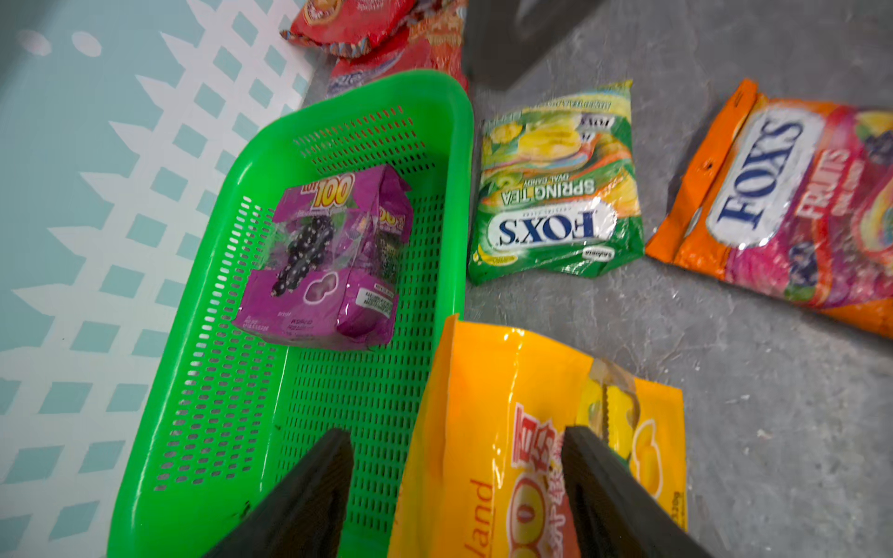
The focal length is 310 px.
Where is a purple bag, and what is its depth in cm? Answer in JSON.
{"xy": [321, 297], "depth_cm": 25.6}
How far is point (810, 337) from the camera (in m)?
0.181
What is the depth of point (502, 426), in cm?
9.2
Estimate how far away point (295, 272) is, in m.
0.279
